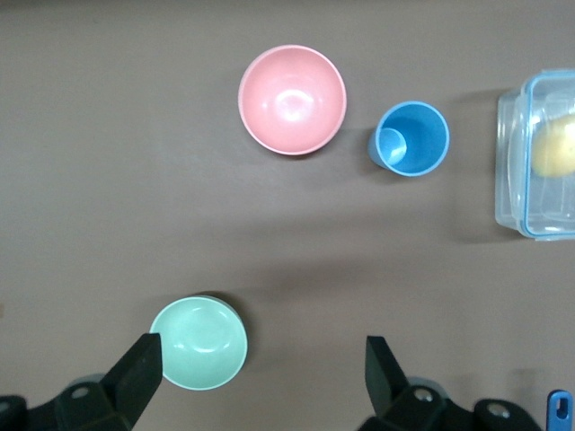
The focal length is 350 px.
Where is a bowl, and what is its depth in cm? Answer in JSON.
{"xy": [292, 99], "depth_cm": 48.2}
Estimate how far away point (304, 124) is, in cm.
48.5
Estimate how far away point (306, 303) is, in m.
0.52
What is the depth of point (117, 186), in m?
0.51
